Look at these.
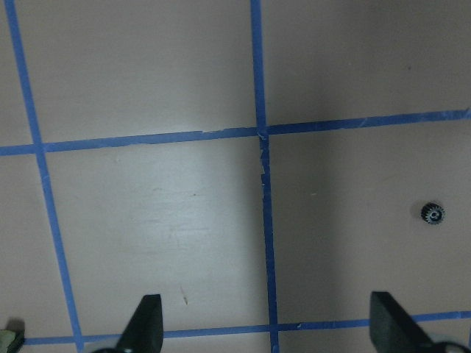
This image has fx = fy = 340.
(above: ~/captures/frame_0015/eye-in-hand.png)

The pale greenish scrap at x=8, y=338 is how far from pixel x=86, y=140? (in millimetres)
254 mm
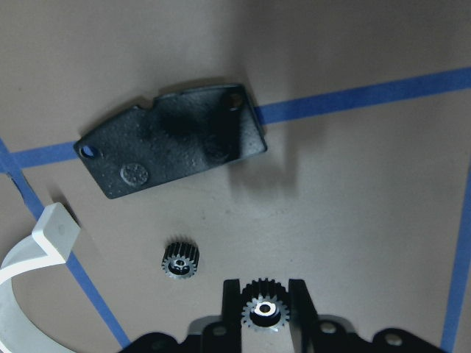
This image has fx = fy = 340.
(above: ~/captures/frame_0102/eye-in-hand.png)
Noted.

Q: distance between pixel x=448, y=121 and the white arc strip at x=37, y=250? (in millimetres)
226 mm
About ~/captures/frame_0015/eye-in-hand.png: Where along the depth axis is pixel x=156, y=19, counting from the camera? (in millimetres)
332 mm
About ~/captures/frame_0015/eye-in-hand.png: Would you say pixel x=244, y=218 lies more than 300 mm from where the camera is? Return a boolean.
true
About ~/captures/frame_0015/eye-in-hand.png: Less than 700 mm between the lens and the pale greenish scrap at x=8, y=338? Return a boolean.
true
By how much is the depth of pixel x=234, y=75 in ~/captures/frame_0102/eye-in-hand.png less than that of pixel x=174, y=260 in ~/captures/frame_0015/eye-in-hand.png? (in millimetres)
242 mm
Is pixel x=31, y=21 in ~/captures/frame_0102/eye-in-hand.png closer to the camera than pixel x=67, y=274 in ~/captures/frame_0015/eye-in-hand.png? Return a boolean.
true
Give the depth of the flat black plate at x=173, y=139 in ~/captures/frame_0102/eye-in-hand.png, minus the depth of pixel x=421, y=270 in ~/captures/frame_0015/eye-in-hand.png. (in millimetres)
-235 mm
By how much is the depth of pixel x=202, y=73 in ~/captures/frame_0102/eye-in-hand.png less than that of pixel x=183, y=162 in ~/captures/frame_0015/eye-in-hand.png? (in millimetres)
214 mm
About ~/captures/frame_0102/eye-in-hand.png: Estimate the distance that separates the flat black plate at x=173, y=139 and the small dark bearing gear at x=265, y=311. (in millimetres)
85 mm
